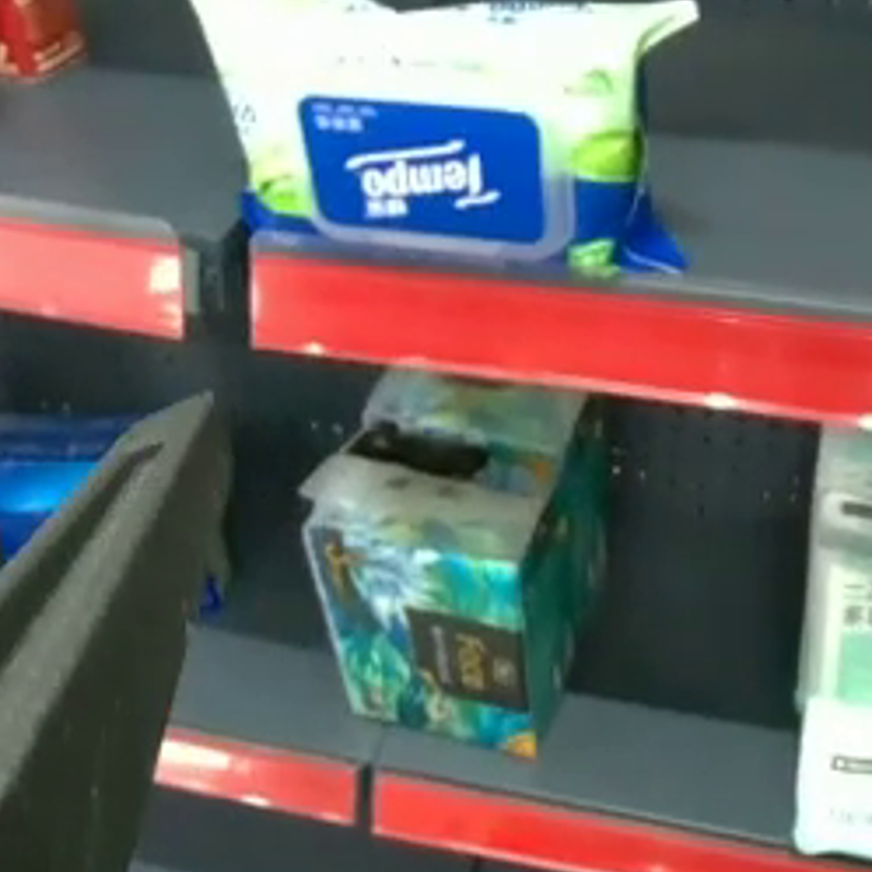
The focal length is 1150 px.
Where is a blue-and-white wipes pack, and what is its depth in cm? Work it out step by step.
Pixel: (432, 120)
Edges: (417, 250), (437, 9)
Apparent span = √((437 − 417)² + (250 − 9)²) = 242 px
Real span ≈ 9.0 cm
Depth = focal length × real span ÷ apparent span = 1150 × 9.0 ÷ 242 = 42.8 cm
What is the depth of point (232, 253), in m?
0.48
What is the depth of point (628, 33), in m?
0.41
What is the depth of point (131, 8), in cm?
65.2
